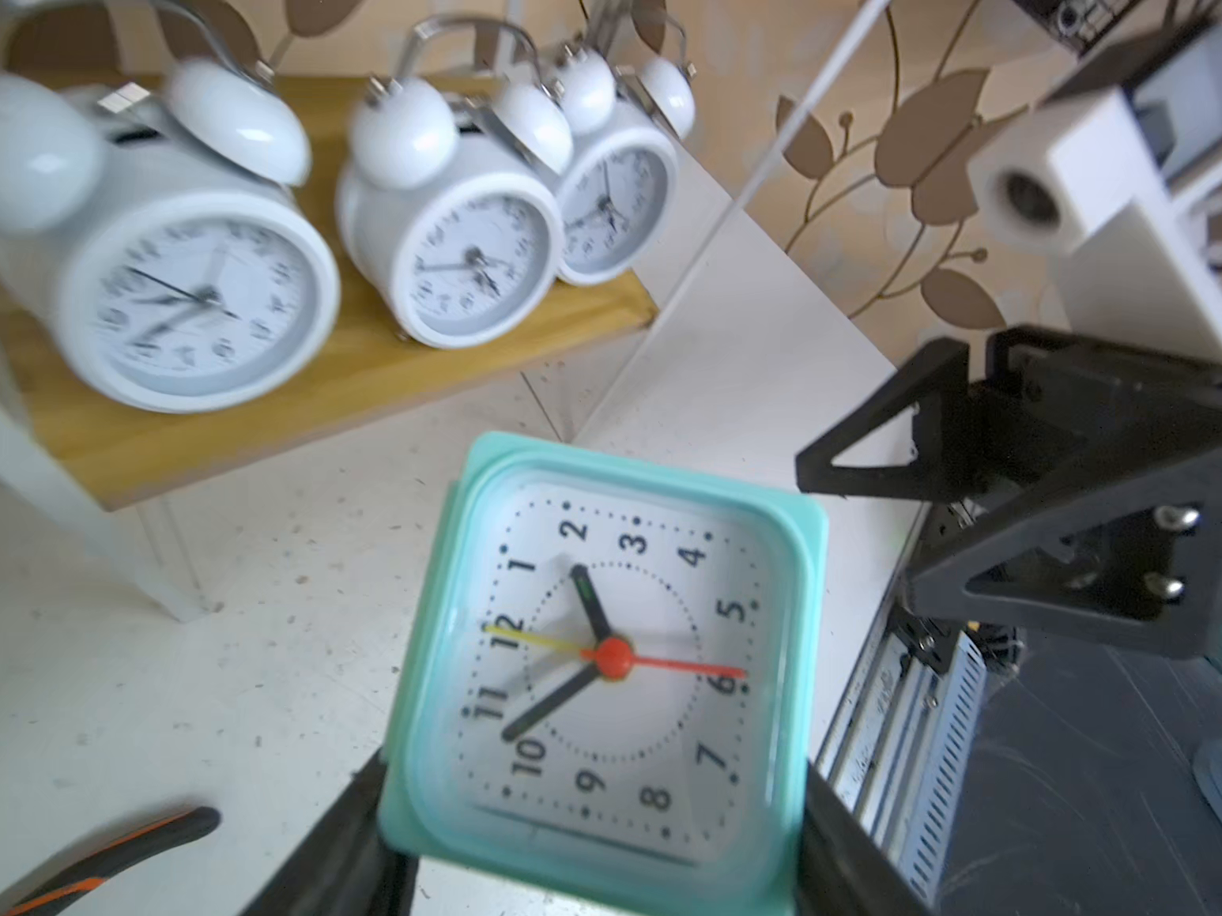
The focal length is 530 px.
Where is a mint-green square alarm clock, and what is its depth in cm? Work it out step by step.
Position in the image: (661, 699)
Edges: (410, 643), (807, 725)
Apparent span = sqrt((807 - 410)^2 + (725 - 643)^2) = 405 px
Real span ≈ 5.8 cm
Depth = focal length * real span / apparent span = 530 * 5.8 / 405 = 7.6 cm
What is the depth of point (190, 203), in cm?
14.8
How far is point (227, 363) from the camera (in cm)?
19.6
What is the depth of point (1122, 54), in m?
0.14
